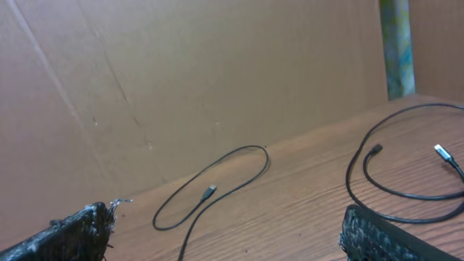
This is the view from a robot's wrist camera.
By how much should the gripper move forward to bring its tips level with the small plug seen at (445,155) in metres? Roughly is fine. Tell me briefly.
Answer:
Close to 0.24 m.
am i left of the small plug seen at (445,155)
Yes or no?
Answer:
yes
